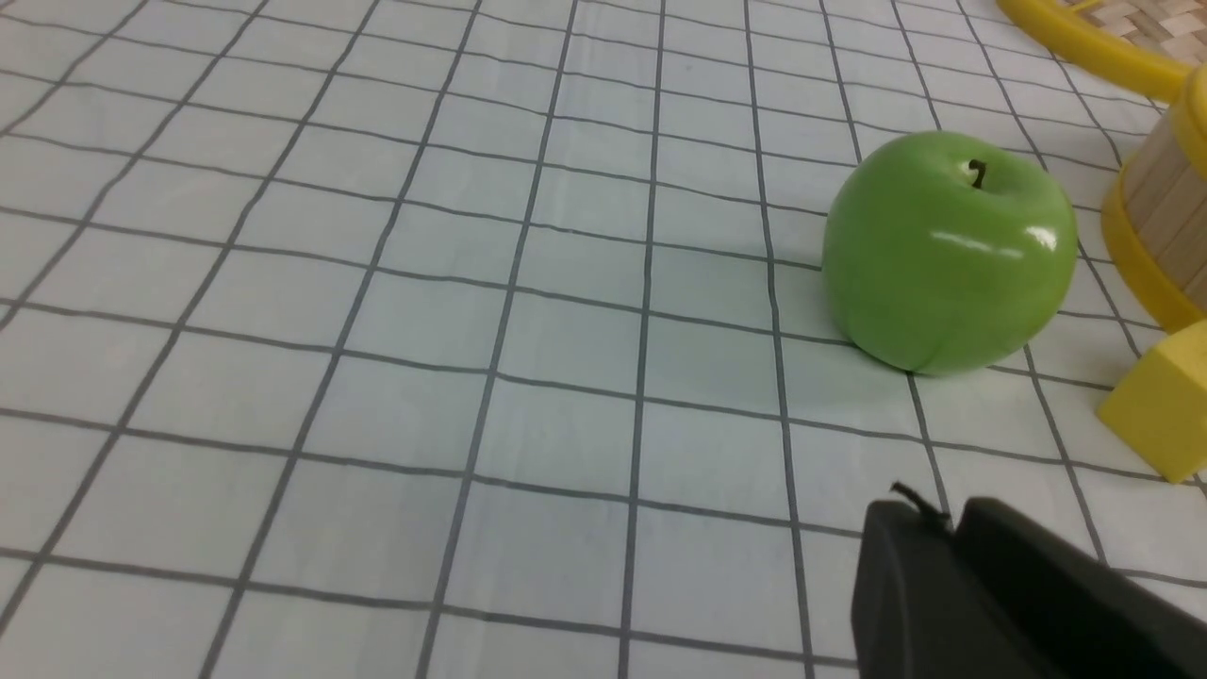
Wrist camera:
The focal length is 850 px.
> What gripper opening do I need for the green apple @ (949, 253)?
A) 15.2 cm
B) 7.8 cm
B)
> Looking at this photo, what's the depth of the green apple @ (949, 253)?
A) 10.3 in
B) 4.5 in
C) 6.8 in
A)
